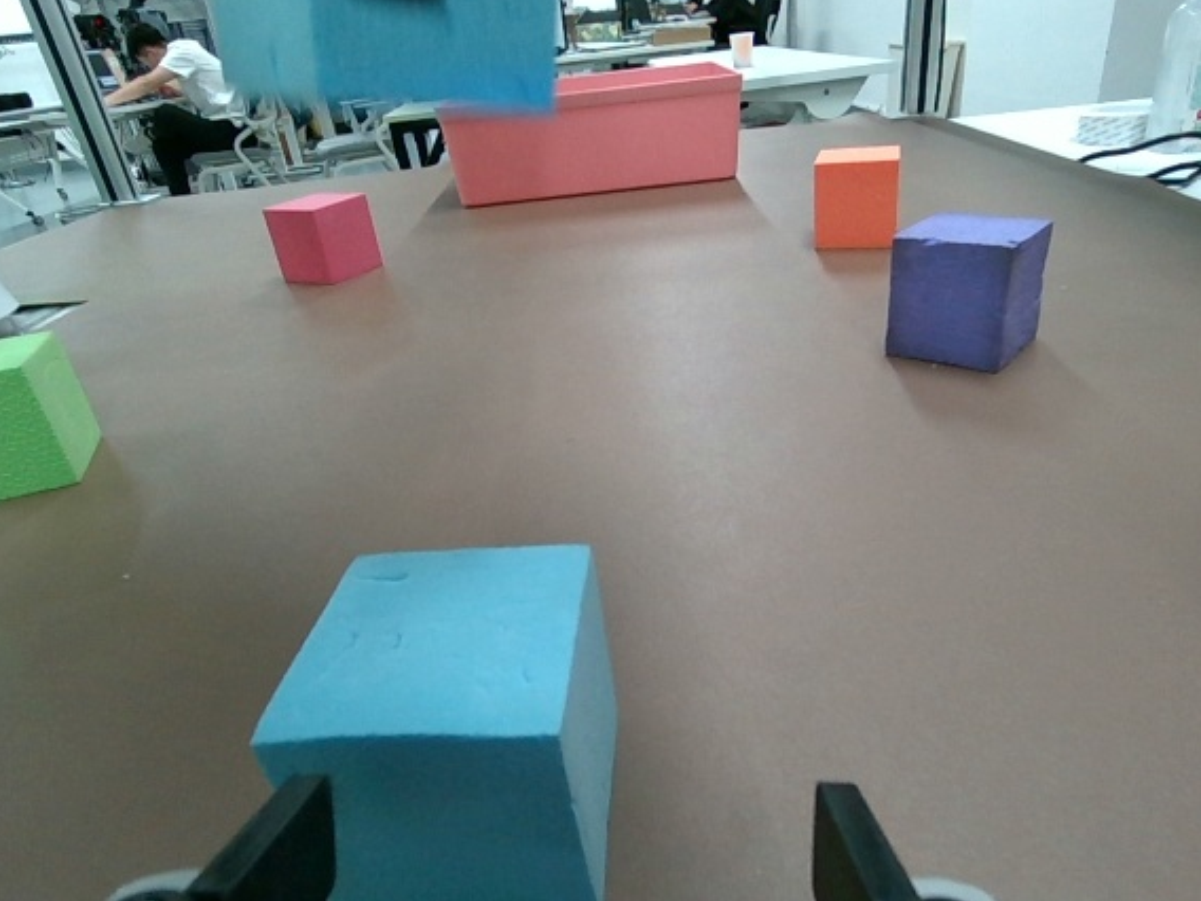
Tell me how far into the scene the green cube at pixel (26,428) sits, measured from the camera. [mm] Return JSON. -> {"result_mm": 377}
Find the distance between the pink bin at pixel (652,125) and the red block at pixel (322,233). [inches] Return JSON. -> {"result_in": 15}
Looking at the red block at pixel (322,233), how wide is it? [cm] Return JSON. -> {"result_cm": 8}
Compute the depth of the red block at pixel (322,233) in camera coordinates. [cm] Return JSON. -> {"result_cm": 66}
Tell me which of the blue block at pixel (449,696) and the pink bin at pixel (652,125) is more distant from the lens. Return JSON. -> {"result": "pink bin"}
